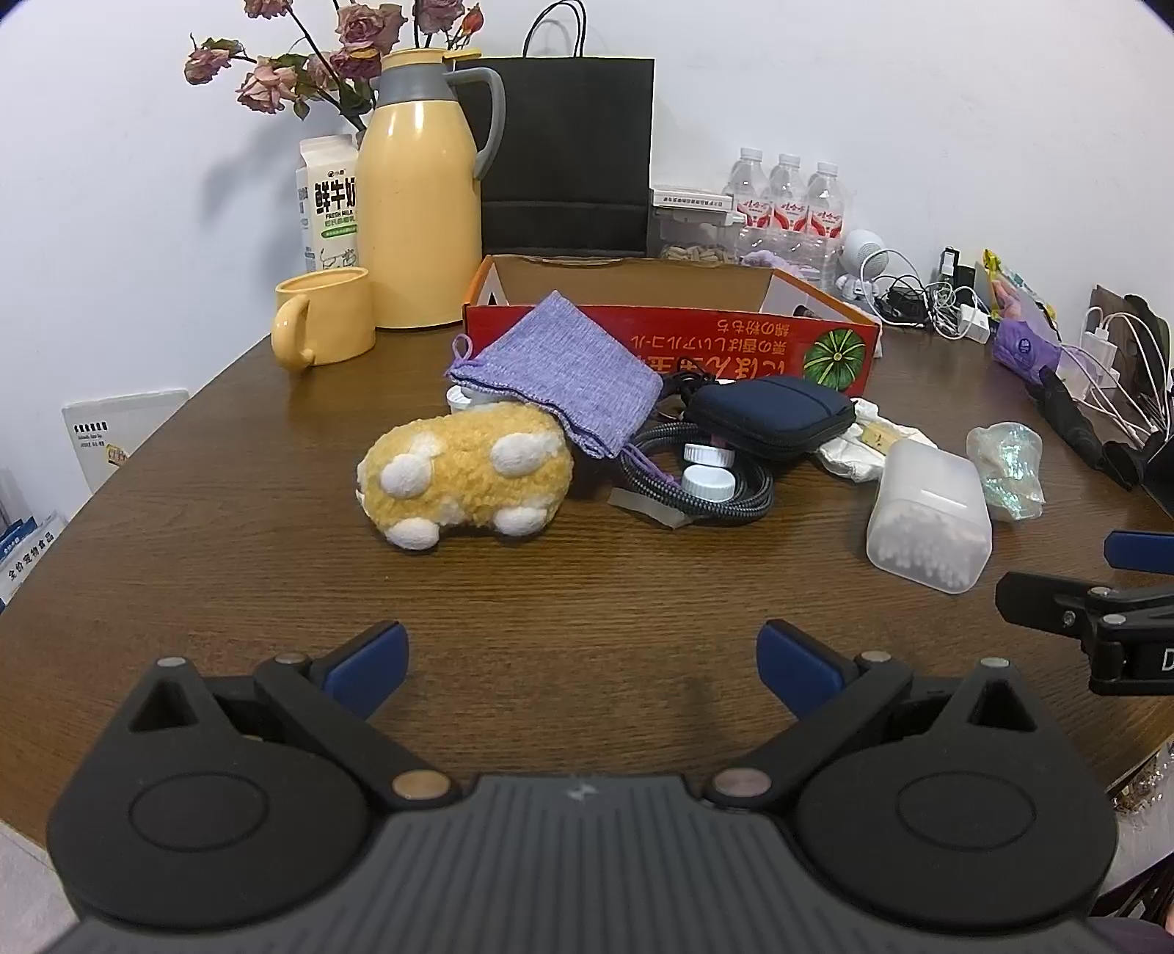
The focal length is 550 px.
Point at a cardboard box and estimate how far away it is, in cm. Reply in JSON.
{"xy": [731, 319], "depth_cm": 37.4}
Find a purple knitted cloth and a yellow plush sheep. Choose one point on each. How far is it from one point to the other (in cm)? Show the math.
Purple knitted cloth: pixel (556, 359), depth ≈ 31.8 cm
Yellow plush sheep: pixel (486, 465), depth ≈ 23.4 cm
Difference in the image plane ≈ 7.2 cm
Depth difference = 31.8 - 23.4 = 8.4 cm
Distance = √(difference in the image plane² + depth difference²) = √(7.2² + 8.4²) = 11.1 cm
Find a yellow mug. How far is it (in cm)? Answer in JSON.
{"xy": [323, 323], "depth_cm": 44.1}
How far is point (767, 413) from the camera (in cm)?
28.2
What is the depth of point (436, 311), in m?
0.537
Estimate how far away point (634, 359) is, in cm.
36.0
